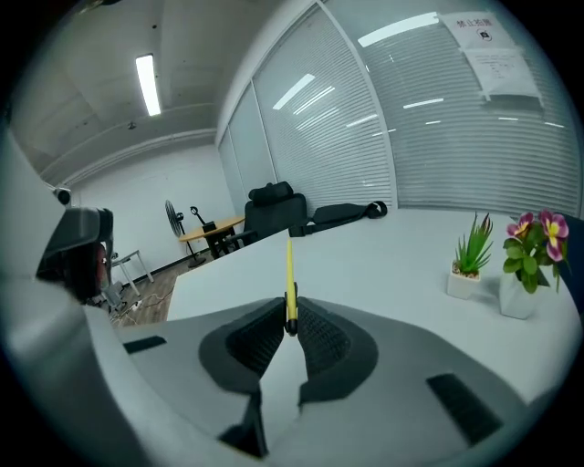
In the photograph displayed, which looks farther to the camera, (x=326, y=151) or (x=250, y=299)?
(x=326, y=151)

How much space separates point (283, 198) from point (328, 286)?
0.984 m

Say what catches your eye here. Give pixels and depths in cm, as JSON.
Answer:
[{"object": "utility knife", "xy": [290, 277], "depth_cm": 12.9}]

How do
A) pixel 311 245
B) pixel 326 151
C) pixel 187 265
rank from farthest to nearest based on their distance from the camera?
pixel 187 265, pixel 326 151, pixel 311 245

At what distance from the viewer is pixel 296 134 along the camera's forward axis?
37.78 inches

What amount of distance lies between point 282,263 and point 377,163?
69.8 centimetres

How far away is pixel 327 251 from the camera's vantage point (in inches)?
15.96

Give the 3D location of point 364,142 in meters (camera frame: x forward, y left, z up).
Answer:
(0.622, -0.395, 0.484)

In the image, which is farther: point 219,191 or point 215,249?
point 219,191

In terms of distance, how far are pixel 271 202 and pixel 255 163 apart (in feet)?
2.579

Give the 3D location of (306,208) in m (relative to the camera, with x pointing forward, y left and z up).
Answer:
(1.117, -0.116, 0.190)

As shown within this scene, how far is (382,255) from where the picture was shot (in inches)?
11.89

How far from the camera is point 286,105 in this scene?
2.940ft

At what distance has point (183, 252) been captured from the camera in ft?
8.829

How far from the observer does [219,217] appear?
119.49 inches

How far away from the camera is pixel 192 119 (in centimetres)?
219.1

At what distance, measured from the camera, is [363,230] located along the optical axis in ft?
1.575

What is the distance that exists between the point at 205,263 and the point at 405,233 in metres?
2.999
